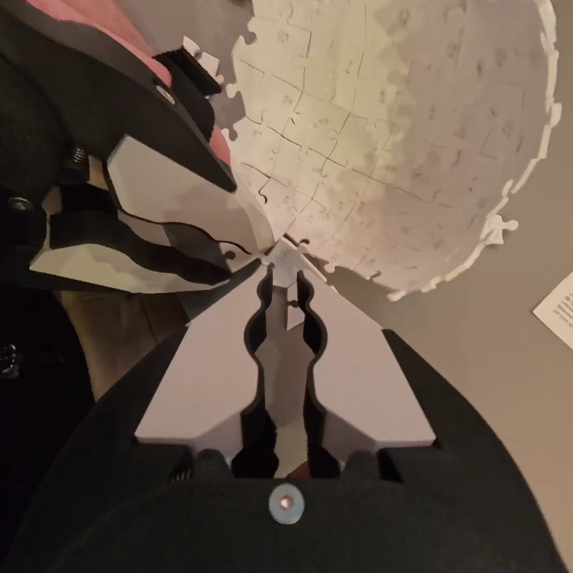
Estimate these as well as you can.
Which is nearest the camera out of the point at 159,115 and the point at 292,370?
The point at 159,115
Estimate, in the real 3D scene, the distance from the point at 566,541 to the point at 159,115. In inches, please. Roughly is fine.
11 inches
Measured from the camera, is the point at 7,66 farther than the point at 566,541?
No
Give the depth of the point at 504,237 relative to the camera. In inches, please. Roughly is fine.
7 inches
